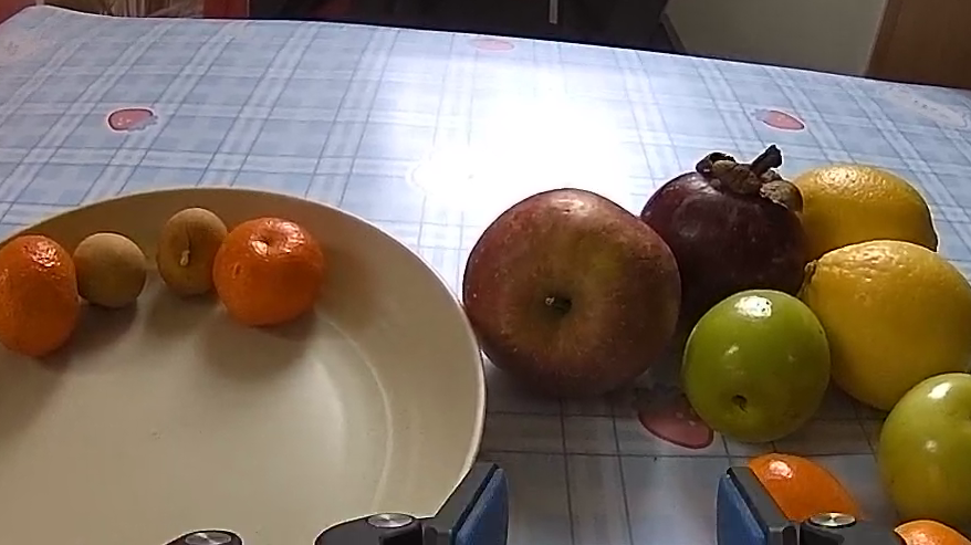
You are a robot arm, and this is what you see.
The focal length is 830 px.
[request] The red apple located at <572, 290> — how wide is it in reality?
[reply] roughly 6 centimeters
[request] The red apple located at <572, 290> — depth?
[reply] Estimated at 23 centimeters.
